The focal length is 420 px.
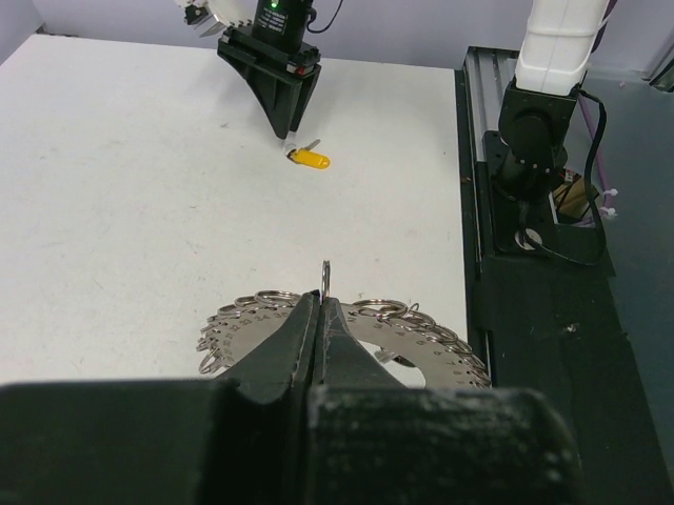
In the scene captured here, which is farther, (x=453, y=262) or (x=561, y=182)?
(x=561, y=182)

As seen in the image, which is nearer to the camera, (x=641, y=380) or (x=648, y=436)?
(x=648, y=436)

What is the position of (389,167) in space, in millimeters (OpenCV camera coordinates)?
(69, -113, 523)

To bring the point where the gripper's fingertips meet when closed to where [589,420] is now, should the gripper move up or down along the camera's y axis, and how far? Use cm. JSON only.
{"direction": "down", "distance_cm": 12.6}

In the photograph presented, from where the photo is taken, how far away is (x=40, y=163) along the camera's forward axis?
1.700 ft

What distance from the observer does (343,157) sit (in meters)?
0.532

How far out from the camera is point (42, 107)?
578mm

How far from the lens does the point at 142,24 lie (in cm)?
70.2

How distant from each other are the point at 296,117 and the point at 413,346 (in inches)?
15.96

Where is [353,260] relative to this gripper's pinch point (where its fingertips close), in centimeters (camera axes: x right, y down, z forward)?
(2.5, -1.4, 29.7)

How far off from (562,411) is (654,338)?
5.19 inches

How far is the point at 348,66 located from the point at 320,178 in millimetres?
243

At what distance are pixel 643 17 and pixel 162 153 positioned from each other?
0.706 m

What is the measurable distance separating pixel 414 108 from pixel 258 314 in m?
0.503

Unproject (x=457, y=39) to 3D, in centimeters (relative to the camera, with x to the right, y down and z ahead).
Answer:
(19.7, -34.9, 65.8)

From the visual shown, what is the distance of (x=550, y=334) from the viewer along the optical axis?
402 millimetres

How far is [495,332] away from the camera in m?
0.403

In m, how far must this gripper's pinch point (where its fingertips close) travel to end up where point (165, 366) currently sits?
0.287

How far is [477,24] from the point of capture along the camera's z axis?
2.088 feet

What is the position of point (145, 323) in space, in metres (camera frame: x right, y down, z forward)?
(-0.184, 0.065, 0.402)

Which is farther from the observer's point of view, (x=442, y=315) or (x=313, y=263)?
(x=313, y=263)

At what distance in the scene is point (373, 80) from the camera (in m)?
0.624

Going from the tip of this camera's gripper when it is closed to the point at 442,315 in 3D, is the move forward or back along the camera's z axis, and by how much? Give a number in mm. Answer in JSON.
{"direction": "forward", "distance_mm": 263}

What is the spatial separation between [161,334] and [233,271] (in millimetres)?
92

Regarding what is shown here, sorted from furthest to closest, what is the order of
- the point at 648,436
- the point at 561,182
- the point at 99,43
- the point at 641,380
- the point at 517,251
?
the point at 99,43 → the point at 561,182 → the point at 517,251 → the point at 641,380 → the point at 648,436

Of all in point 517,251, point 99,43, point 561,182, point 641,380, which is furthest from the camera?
point 99,43

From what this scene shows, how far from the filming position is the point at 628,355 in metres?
0.391
